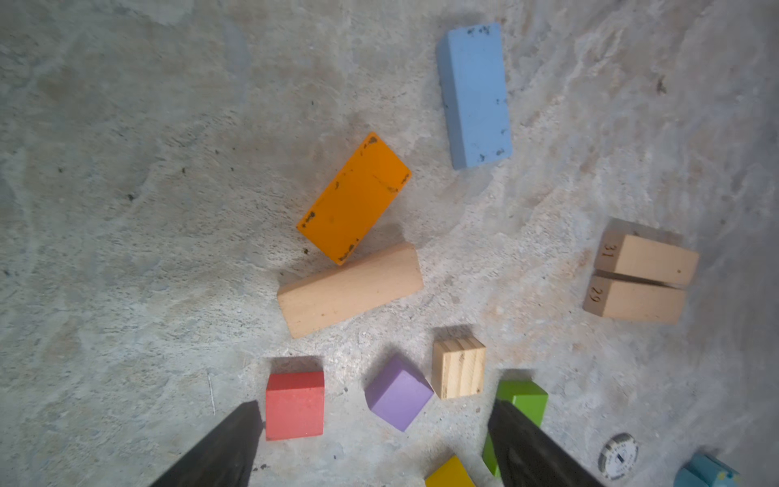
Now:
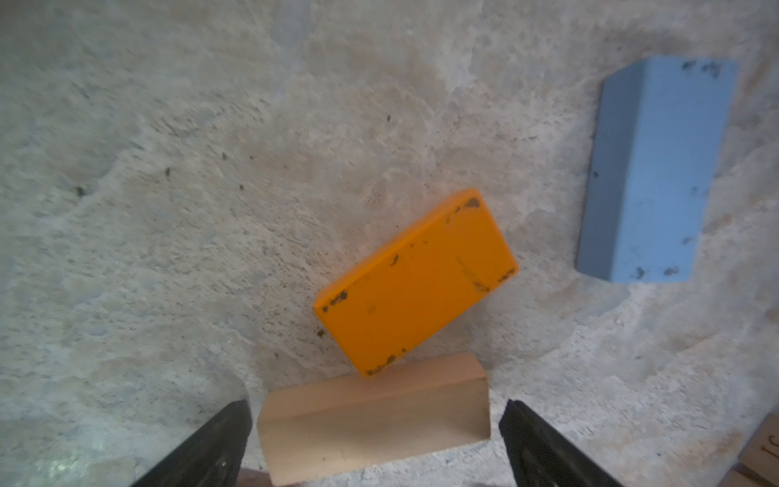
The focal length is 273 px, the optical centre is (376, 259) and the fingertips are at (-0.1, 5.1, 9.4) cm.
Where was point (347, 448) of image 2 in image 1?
[336, 306]
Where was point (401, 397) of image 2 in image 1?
[363, 269]
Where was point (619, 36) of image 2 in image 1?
[437, 19]
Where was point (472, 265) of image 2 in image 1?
[383, 177]
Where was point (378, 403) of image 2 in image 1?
[350, 276]
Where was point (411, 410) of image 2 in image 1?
[372, 276]
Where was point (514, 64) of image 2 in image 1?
[379, 51]
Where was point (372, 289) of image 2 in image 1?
[328, 206]
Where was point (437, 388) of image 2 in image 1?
[384, 259]
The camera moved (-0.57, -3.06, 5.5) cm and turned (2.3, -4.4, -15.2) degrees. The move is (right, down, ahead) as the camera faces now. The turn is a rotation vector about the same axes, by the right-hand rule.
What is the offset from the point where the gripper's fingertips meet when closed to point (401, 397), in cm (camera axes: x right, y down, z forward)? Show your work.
In image 1: (363, 269)
Lens distortion: small
With the camera's turn undone = (363, 269) rotated by (-2.3, 4.4, 15.2) degrees = (380, 279)
Parallax in y = 279 - 397 = -118 px
Pixels from centre = 279 - 259 = 20 px
Depth = (focal length * move down - pixels from centre * move ahead) / parallax = (273 * (-3.06) - 20 * 5.5) / (-118) = (-835.38 - 110) / (-118) = -945.38 / (-118) = 8.0 cm
Right of the camera ≈ 0.7 cm
Down from the camera ≈ 3.8 cm
Offset = (right, down, depth) - fingertips = (0.7, 3.8, 8.0) - (-0.1, 5.1, 9.4) = (0.8, -1.3, -1.4) cm
Between the fingers? maybe
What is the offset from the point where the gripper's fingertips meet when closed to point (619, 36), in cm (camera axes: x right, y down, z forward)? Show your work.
In image 1: (437, 19)
Lens distortion: small
With the camera's turn undone = (437, 19) rotated by (-2.3, 4.4, 15.2) degrees = (517, 58)
Parallax in x = 517 - 619 = -102 px
Pixels from centre = 517 - 376 = 141 px
Depth = (focal length * move right - pixels from centre * move ahead) / parallax = (273 * (-0.57) - 141 * 5.5) / (-102) = (-155.61 - 775.5) / (-102) = -931.11 / (-102) = 9.1 cm
Right of the camera ≈ 8.1 cm
Down from the camera ≈ -7.0 cm
Offset = (right, down, depth) - fingertips = (8.1, -7.0, 9.1) - (-0.1, 5.1, 9.4) = (8.2, -12.1, -0.3) cm
Between the fingers? no
